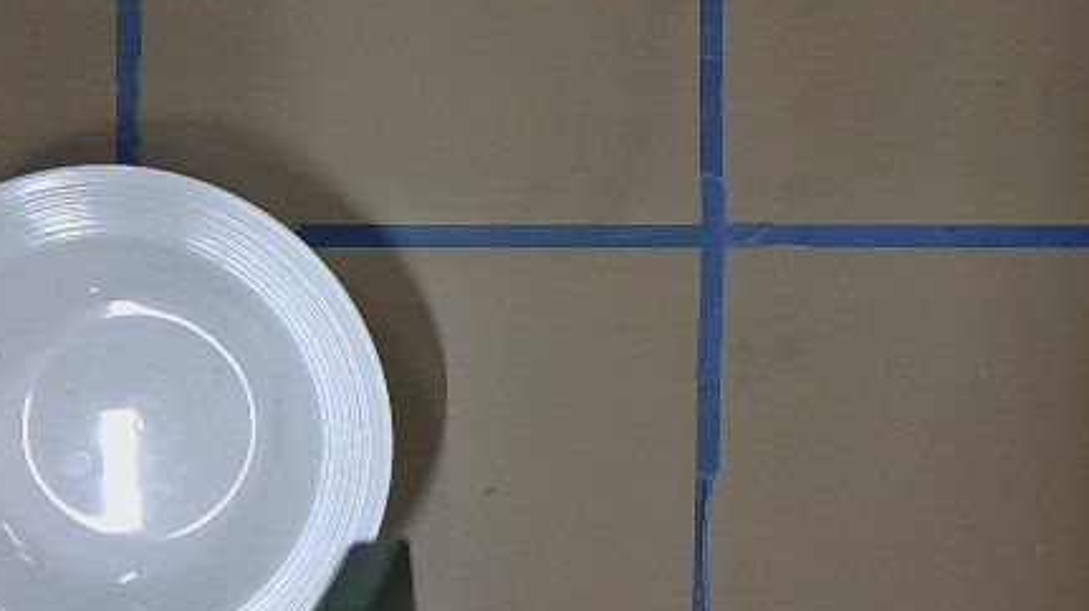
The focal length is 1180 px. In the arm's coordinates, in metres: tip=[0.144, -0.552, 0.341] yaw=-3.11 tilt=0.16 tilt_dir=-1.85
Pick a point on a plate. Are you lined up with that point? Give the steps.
Plate: at (104, 443)
Going straight down, the gripper lands at: (670, 304)
Offset right in the image ≈ -0.237 m
Offset up in the image ≈ -0.051 m
Image right, in the arm's axes = (cos(yaw), sin(yaw)) = (cos(-3.11), sin(-3.11)) = (-1.000, -0.032)
Image up, in the arm's axes = (-sin(yaw), cos(yaw)) = (0.032, -1.000)
Move = offset right × image right + offset up × image up = -0.237 × (-1.000, -0.032) + (-0.051) × (0.032, -1.000) = (0.235, 0.059) m
Goal = tip + move = (0.144, -0.552) + (0.235, 0.059) = (0.379, -0.493) m
Distance to move = √(0.235² + 0.059²) = 0.242 m
Lined up (within 0.02 m)? 0.242 ≥ 0.02, so no
